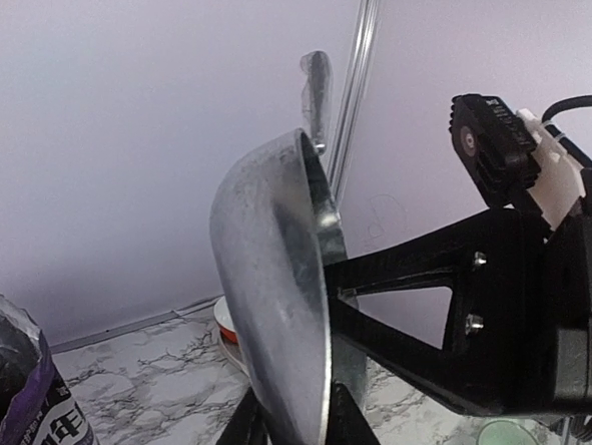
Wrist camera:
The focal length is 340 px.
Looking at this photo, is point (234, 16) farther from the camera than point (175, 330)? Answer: No
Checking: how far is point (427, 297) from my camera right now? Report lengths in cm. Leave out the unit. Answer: 68.0
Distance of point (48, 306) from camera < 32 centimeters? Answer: No
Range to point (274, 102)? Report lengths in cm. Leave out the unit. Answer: 62.0
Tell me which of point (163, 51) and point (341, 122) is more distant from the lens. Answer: point (341, 122)
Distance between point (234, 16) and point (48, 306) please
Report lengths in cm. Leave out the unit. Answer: 57.7
